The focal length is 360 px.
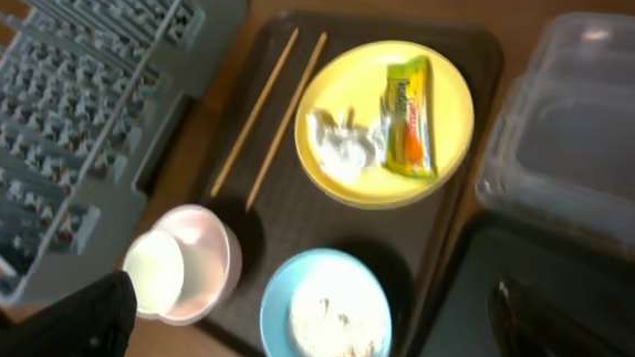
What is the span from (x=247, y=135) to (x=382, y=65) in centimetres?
18.3

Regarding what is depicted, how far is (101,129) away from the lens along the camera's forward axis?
1.750 feet

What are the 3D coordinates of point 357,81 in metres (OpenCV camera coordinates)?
(0.046, -0.113, 0.416)

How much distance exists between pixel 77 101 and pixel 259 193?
0.39 meters

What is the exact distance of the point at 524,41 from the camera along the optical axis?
0.37m

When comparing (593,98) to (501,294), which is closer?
(501,294)

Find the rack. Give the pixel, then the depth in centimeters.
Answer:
[75,104], 57.5 centimeters

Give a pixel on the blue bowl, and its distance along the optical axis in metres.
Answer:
(330, 315), 0.348 metres

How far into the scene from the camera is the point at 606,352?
0.203 feet

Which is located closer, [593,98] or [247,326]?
[593,98]

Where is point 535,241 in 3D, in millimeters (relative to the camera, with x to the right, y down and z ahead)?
(188, 54, 316)

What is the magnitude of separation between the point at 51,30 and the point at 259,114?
1.656 feet

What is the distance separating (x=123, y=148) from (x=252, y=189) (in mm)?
167

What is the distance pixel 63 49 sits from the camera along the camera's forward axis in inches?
24.37

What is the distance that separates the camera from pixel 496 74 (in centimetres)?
36.6

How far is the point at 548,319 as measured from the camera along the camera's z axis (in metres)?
0.07

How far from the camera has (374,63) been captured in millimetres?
409

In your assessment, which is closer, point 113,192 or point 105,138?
point 105,138

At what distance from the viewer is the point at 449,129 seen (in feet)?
1.19
